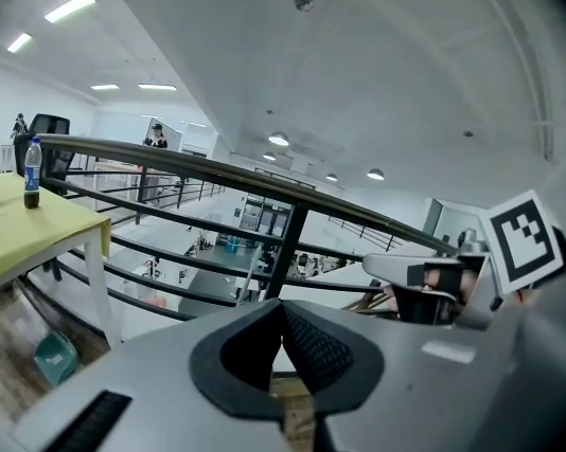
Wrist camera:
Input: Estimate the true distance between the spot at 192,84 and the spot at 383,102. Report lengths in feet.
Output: Roughly 11.2 ft
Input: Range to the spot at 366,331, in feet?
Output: Roughly 0.2 ft
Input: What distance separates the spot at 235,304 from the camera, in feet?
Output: Roughly 2.4 ft
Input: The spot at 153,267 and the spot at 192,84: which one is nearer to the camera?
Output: The spot at 192,84
